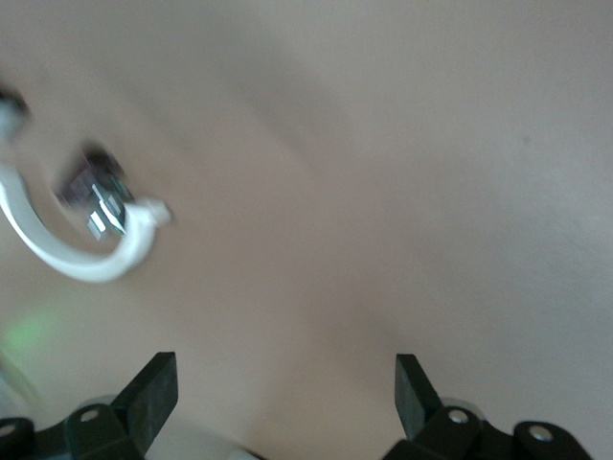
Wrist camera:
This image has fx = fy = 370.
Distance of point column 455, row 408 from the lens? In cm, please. 10.8cm
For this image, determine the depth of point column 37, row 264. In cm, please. 42.5cm
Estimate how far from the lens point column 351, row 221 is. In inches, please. 12.4in
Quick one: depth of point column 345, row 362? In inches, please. 14.8in
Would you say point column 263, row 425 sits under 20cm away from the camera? no
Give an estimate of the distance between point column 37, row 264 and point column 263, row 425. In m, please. 0.325m
